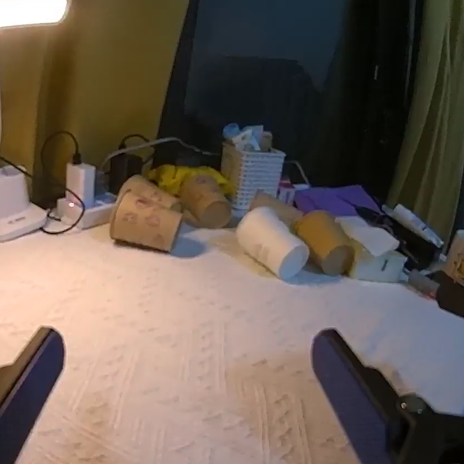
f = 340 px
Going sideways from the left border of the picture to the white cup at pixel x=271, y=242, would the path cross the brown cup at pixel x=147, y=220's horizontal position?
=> yes
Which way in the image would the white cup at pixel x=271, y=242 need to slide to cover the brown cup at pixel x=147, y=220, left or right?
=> left
